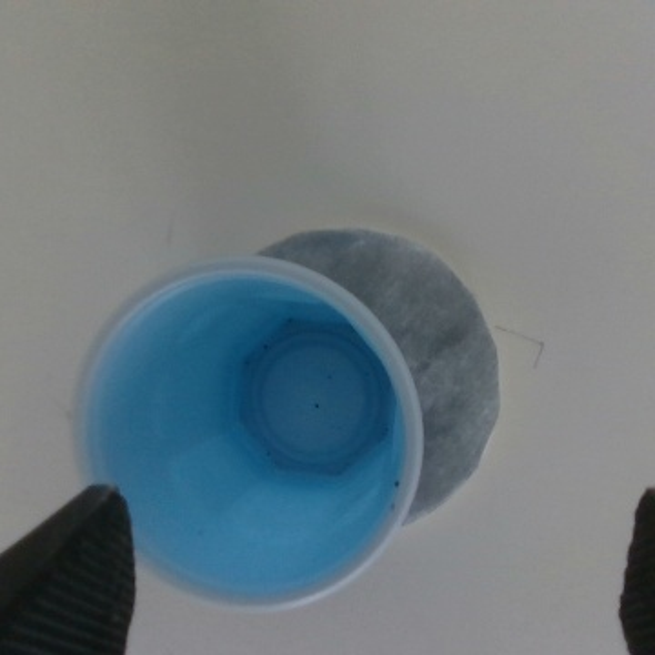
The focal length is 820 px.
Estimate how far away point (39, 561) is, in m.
0.09
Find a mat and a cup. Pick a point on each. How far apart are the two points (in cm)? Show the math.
Mat: at (446, 364), depth ≈ 24.8 cm
Cup: at (248, 432), depth ≈ 24.3 cm
Gap in the image plane ≈ 6.2 cm
Depth gap = 24.8 - 24.3 = 0.5 cm
Distance = sqrt(gap in the image plane^2 + depth gap^2) = sqrt(6.2^2 + 0.5^2) = 6.2 cm
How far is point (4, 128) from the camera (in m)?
0.26
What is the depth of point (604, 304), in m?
0.25
